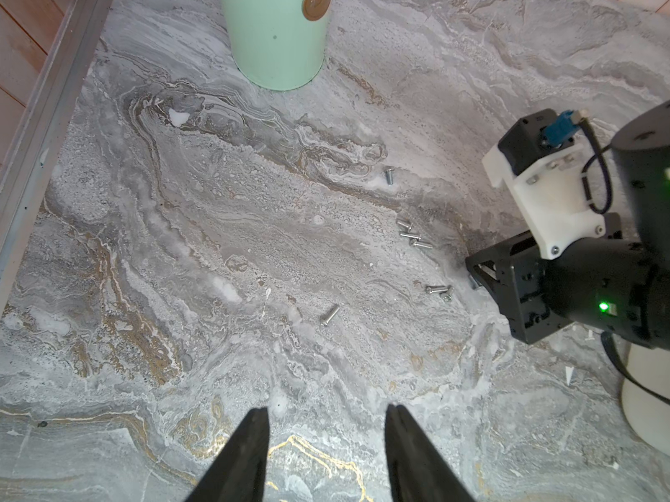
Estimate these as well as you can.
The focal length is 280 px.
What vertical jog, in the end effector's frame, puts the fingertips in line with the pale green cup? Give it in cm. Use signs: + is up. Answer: 14.2
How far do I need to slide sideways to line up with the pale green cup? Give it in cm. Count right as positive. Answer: -4.7
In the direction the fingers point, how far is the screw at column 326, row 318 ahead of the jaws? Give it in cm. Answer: 15.7
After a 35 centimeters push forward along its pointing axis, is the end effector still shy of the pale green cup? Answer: nope
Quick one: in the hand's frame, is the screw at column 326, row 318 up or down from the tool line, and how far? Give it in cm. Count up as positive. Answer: -8.5
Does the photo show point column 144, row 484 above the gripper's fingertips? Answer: nope
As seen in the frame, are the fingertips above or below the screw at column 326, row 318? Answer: below
